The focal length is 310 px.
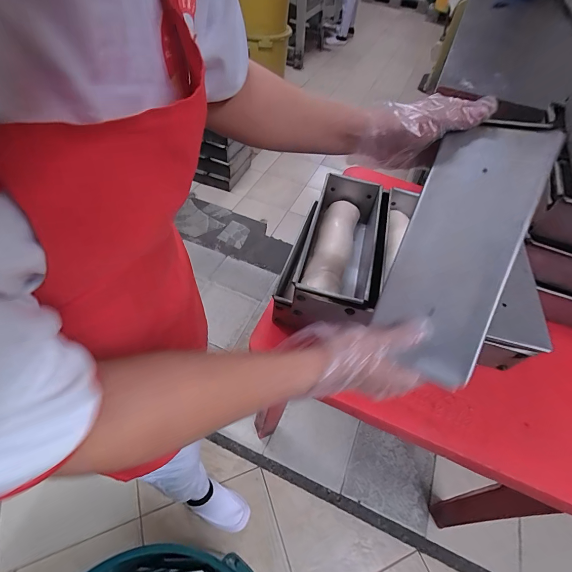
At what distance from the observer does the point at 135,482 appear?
1.058 metres

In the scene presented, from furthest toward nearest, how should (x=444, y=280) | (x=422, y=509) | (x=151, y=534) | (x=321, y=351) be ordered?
1. (x=422, y=509)
2. (x=151, y=534)
3. (x=444, y=280)
4. (x=321, y=351)

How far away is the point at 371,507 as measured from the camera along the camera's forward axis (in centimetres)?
107.7

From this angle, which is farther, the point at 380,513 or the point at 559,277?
the point at 380,513

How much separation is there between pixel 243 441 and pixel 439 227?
1045mm

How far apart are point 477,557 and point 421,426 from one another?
2.936 ft

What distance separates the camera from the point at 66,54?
153mm

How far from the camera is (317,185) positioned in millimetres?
2090

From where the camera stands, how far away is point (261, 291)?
1.574 meters

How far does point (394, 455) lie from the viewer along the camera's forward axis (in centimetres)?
117.9

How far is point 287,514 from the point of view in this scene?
1050mm

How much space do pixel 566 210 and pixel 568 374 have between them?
19.51 inches

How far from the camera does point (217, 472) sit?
110.3 centimetres

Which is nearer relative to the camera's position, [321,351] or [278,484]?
[321,351]

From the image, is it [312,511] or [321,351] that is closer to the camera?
[321,351]

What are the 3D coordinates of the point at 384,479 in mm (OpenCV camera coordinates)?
(357, 698, 1134)

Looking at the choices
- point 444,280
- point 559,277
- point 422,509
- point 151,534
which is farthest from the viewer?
point 422,509

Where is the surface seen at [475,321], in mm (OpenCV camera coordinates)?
(227, 42, 377)

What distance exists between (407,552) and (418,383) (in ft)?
3.356

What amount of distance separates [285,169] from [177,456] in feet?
6.461

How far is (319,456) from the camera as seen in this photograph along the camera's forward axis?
1.159m

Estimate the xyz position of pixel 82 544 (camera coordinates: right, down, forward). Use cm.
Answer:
(-61.7, 78.4, 95.3)

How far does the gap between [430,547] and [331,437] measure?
44.9 centimetres
